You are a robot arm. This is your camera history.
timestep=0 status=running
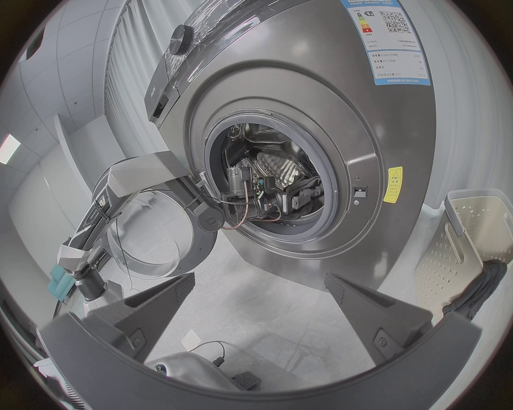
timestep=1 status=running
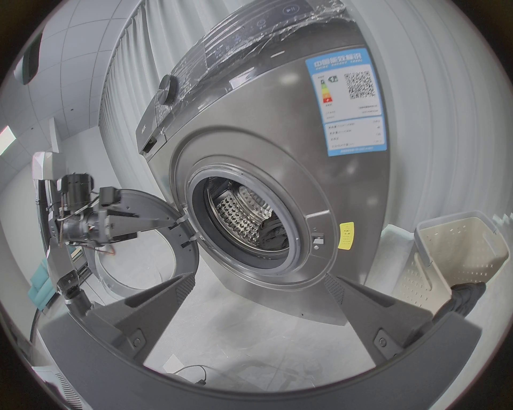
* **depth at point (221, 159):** 23.5cm
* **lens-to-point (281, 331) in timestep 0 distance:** 39.5cm
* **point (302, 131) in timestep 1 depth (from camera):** 14.4cm
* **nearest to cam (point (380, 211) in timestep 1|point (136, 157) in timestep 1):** point (380, 211) in timestep 1
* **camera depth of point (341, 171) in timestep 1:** 14.5cm
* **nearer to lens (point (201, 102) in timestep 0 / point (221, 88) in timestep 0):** point (221, 88) in timestep 0
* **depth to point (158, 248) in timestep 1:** 37.9cm
